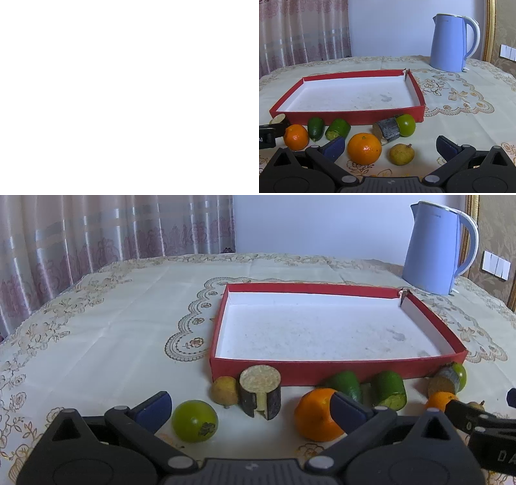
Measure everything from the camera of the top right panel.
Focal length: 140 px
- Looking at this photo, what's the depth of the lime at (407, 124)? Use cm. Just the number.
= 21.0
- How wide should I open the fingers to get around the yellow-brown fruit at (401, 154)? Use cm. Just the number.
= 3.3
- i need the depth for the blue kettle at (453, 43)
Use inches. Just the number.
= 18.5
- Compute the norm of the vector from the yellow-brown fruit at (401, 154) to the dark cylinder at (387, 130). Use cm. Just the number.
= 4.3
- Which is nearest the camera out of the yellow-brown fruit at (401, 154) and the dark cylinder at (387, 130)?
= yellow-brown fruit
